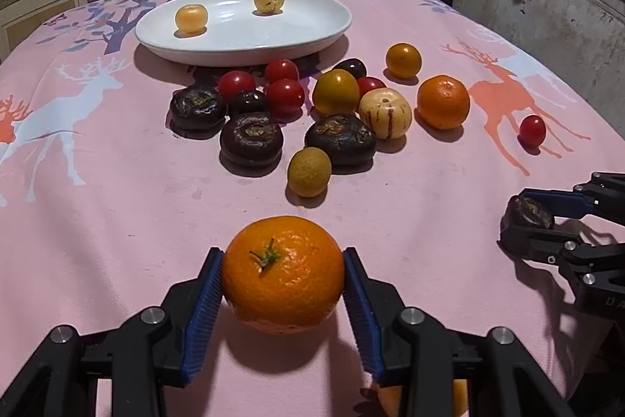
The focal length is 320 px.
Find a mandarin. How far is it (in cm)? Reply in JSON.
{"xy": [281, 274], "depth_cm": 9.7}
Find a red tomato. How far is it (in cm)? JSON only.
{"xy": [233, 82], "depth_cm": 23.8}
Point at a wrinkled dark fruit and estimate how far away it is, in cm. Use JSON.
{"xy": [347, 140], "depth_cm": 19.6}
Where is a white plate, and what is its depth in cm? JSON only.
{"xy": [239, 36], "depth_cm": 34.3}
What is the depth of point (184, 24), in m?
0.331
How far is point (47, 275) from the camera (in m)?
0.138
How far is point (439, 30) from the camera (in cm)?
40.7
